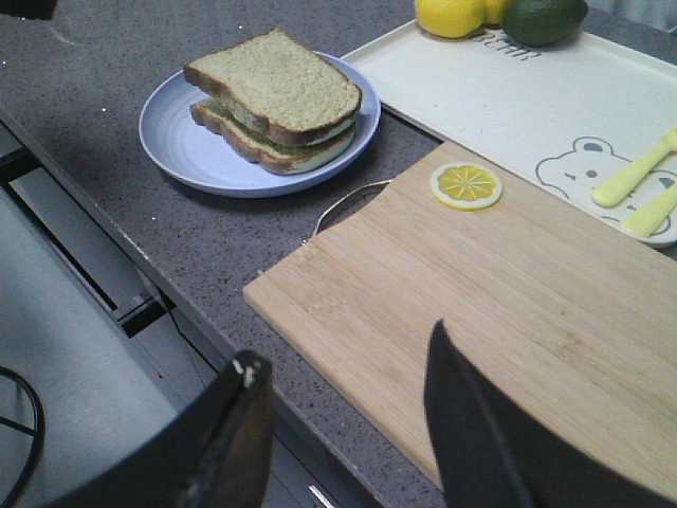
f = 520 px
Is it pixel (76, 125) or pixel (584, 348) that's farther from the camera?
A. pixel (76, 125)
B. pixel (584, 348)
A
Is pixel (455, 342) nearer to the point the photo was taken from than pixel (605, 187)?
A. No
B. Yes
B
I want the one farther from the camera, pixel (313, 222) or pixel (563, 347).
A. pixel (313, 222)
B. pixel (563, 347)
A
Estimate the distance from the camera to pixel (292, 75).
A. 18.9 in
B. 71.6 in
C. 36.7 in
A
Estimate, in the real 3D scene, the distance from pixel (292, 75) to pixel (76, 125).
A. 9.1 in
B. 14.2 in
A
how far apart pixel (455, 342) and pixel (563, 347)
A. 2.6 in
B. 1.3 in
C. 1.9 in
A
